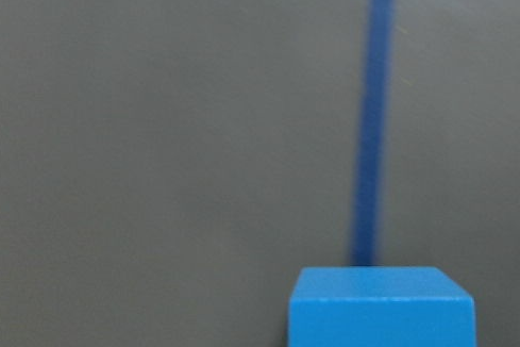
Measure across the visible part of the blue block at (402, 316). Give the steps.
Actual size: about 4.9 cm
Endpoints: (289, 316), (473, 316)
Apparent size = 473 - 289 = 184 px
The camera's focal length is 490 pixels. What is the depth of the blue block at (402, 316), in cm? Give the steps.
Distance from the camera = focal length * actual size / apparent size = 490 * 4.9 / 184 = 13.0 cm
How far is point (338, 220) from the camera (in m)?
0.200
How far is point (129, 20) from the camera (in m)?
0.215
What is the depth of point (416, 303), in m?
0.131
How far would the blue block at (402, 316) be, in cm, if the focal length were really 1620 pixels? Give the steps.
Distance from the camera = focal length * actual size / apparent size = 1620 * 4.9 / 184 = 43.1 cm
